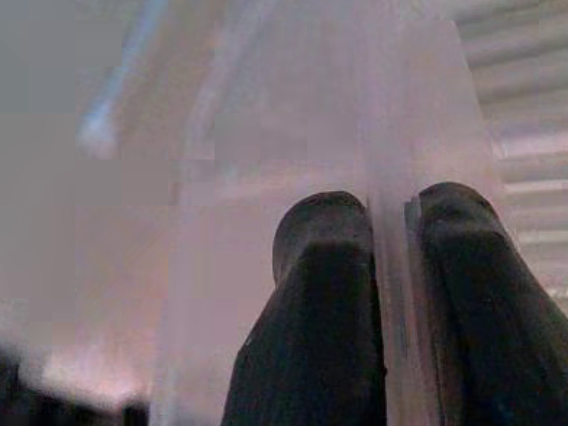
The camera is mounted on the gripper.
What depth would a depth sensor at the camera report for the surface at 368,215?
8.9cm
What distance separates the surface at 435,262 from the camera?
7.3cm
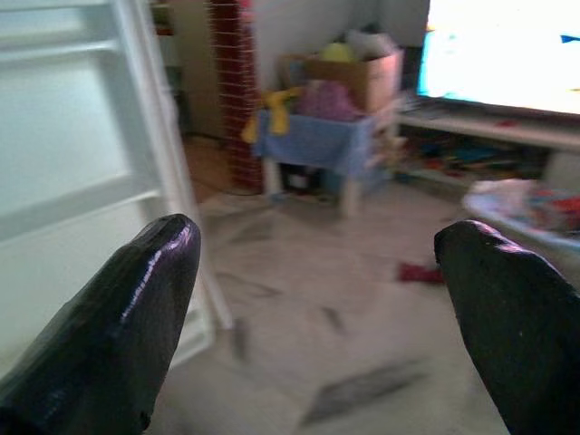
What depth would a depth sensor at the camera report for the surface at 40,63?
42.8cm
What distance separates the surface at 539,237 from the camera?
86.5cm
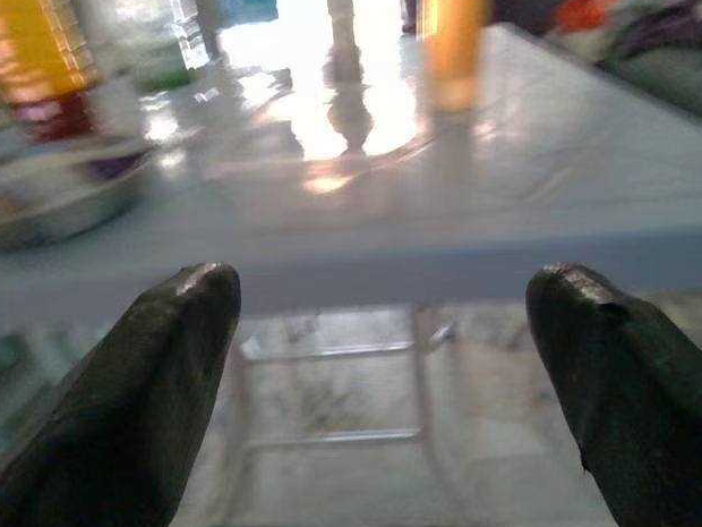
What depth would a depth sensor at the camera report for the surface at 561,214?
26.6cm
What distance separates the surface at 471,265 from the camera?
26.9cm
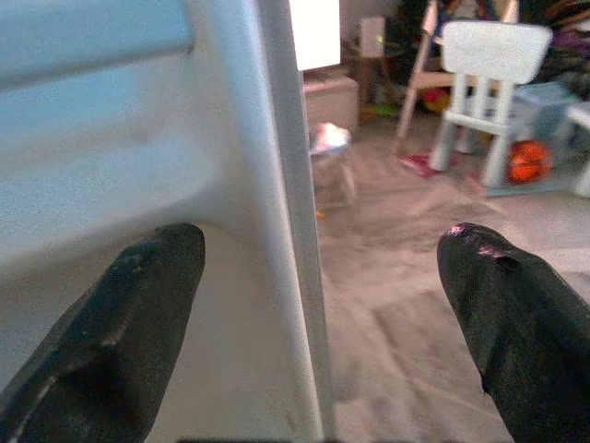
What depth would a depth sensor at the camera report for the surface at 201,218?
11.5cm
What distance separates the surface at 198,223 from the camera?
11.5cm
